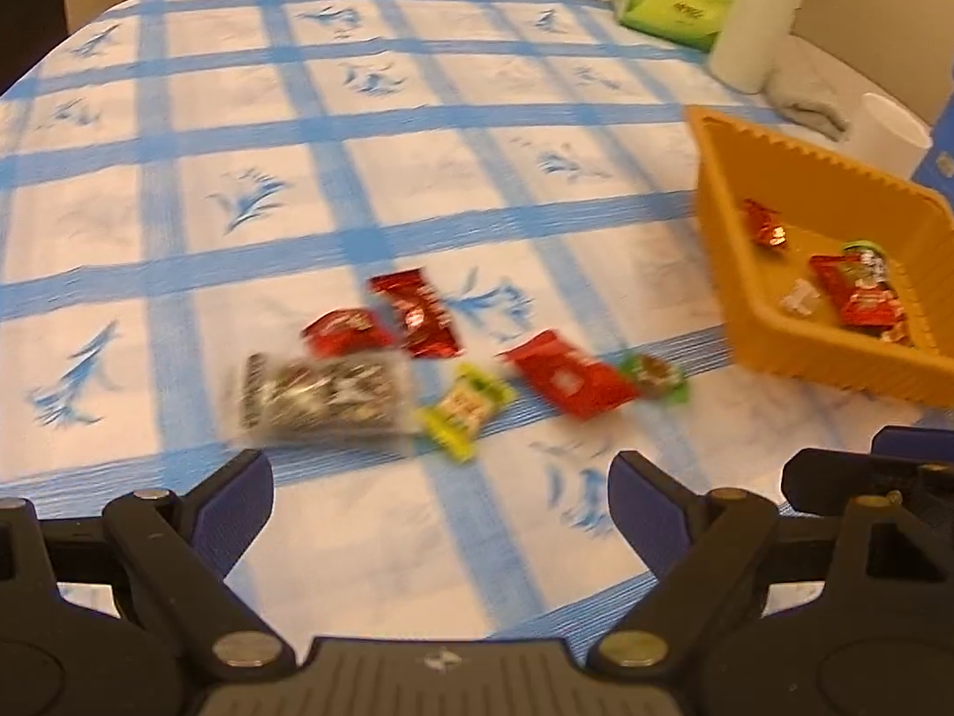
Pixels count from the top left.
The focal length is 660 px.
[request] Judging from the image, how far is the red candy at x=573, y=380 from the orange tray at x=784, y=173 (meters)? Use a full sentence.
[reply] Going straight from the red candy at x=573, y=380 to the orange tray at x=784, y=173 covers 0.282 meters.
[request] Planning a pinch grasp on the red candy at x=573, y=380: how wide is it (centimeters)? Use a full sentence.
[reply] The physical width of the red candy at x=573, y=380 comes out to 2.9 centimeters.
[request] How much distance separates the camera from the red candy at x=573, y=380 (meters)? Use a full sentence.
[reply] Along the camera's viewing axis, the red candy at x=573, y=380 is 0.311 meters out.
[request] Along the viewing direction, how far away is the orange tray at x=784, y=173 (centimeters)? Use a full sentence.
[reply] The orange tray at x=784, y=173 has a depth from the camera of 45.3 centimeters.
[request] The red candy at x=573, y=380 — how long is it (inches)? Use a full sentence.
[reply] The longest visible dimension of the red candy at x=573, y=380 is 2.3 inches.
